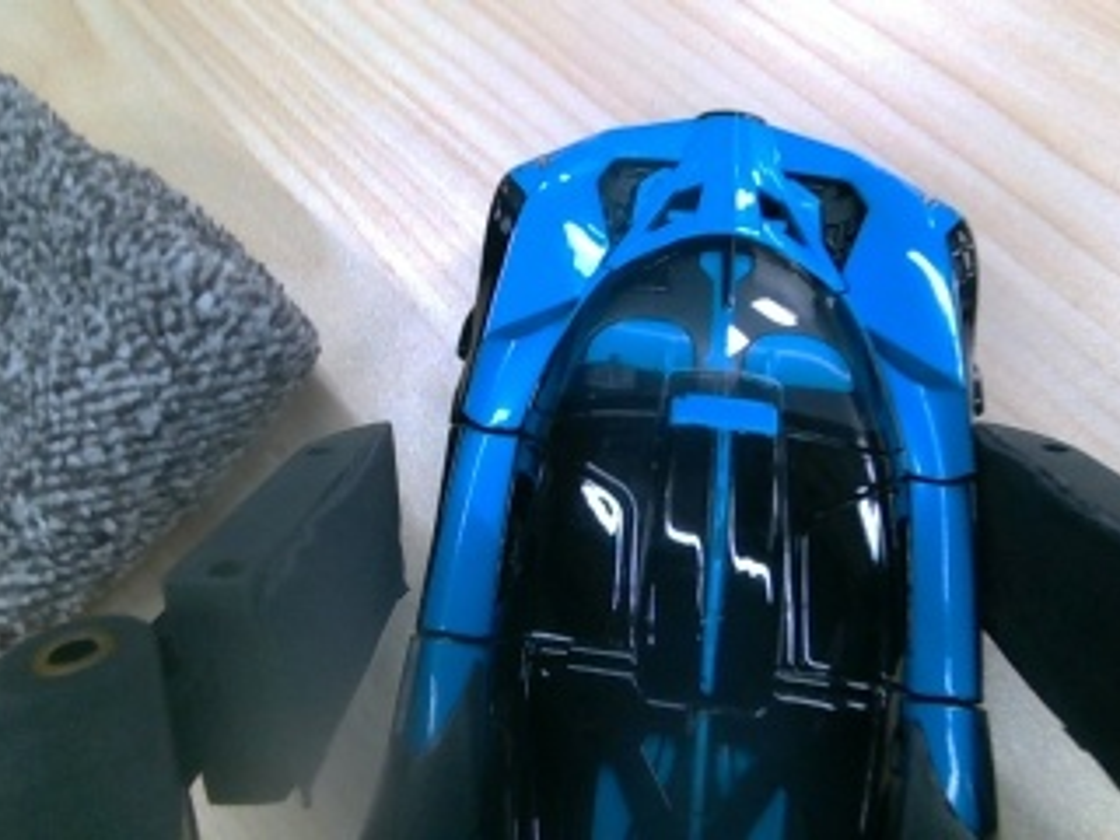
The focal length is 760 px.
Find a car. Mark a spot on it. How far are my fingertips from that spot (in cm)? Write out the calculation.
Where the fingertips would meet: pixel (668, 463), depth ≈ 11.2 cm
Car: pixel (694, 673), depth ≈ 6.9 cm
Ahead = object depth - fingertip depth = 6.9 - 11.2 = -4.3 cm
Right of the fingertips ≈ -0.1 cm
Down from the fingertips ≈ 1.7 cm
Straight-line distance = sqrt(ahead^2 + right^2 + down^2) = sqrt((-4.3)^2 + (-0.1)^2 + 1.7^2) = 4.6 cm
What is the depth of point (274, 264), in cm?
13.2
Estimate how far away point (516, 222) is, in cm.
9.1
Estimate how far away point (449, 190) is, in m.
0.137
